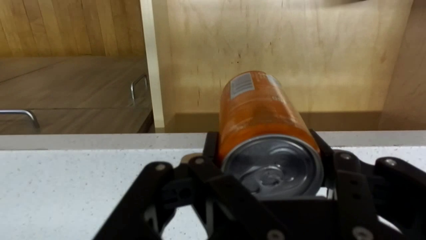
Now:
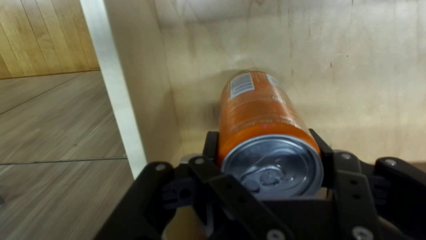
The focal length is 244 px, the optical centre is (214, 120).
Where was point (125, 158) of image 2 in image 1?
[127, 108]
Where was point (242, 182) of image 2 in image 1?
moved
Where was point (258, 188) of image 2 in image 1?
moved
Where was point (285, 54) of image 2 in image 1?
[243, 34]
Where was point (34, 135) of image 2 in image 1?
[45, 94]
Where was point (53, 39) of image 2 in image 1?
[46, 24]
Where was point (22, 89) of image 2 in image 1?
[18, 64]
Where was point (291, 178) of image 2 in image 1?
moved
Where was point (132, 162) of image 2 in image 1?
[150, 83]
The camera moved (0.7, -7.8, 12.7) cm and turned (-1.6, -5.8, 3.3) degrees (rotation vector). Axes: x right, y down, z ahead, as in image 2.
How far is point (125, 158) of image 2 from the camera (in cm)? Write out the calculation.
Match in image 1: (127, 108)
Lens distortion: small
Without the rotation = (127, 108) rotated by (1.6, 5.8, -3.3) degrees = (153, 106)
Disparity in y = 106 - 158 = -52 px
Pixels from centre = 106 - 120 = -14 px
Depth = (focal length * move down - pixels from centre * move ahead) / disparity = (244 * (-7.8) - (-14) * 12.7) / (-52) = (-1903.2 - (-177.8)) / (-52) = -1725.4 / (-52) = 33.2 cm
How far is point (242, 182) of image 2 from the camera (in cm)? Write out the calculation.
Match in image 1: it moved, so can't triangulate
Depth by eye ≈ 13.6 cm
